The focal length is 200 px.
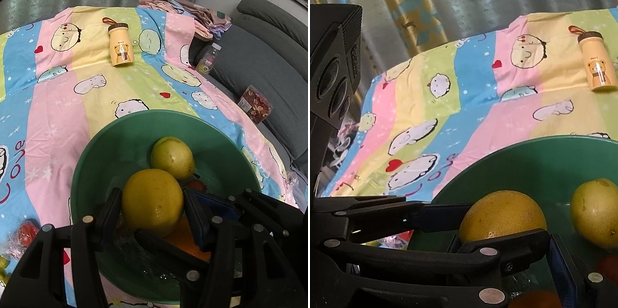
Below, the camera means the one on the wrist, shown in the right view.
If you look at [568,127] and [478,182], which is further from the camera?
[568,127]

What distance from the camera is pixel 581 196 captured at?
14.1 centimetres

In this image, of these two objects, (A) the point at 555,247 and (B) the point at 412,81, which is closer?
(A) the point at 555,247

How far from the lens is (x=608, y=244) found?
0.117 meters

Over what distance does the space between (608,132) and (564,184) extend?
15.4 centimetres

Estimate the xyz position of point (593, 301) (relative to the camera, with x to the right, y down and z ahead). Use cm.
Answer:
(4.5, 5.2, 4.8)

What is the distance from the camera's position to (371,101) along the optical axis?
0.740 m

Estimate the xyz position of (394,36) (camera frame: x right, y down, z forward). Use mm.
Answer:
(-431, -689, 997)

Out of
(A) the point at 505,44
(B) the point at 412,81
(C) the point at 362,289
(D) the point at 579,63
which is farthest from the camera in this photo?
(B) the point at 412,81

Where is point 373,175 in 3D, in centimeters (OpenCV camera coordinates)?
(-20.4, 4.0, 42.4)

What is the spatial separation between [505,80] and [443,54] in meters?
0.229

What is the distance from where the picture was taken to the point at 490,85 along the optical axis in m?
0.541

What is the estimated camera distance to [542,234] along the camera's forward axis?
0.091m

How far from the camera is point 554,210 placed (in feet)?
0.595

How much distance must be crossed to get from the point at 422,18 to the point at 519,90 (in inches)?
29.98

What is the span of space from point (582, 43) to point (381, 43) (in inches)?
41.96

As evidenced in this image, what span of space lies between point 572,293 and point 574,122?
303 millimetres

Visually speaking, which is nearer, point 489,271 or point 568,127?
point 489,271

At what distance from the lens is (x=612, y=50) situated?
0.351 m

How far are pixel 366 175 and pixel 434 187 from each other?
1.087 ft

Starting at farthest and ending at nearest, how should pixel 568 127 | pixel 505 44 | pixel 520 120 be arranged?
1. pixel 505 44
2. pixel 520 120
3. pixel 568 127

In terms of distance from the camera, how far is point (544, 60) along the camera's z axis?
0.444m

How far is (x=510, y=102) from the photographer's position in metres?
0.455
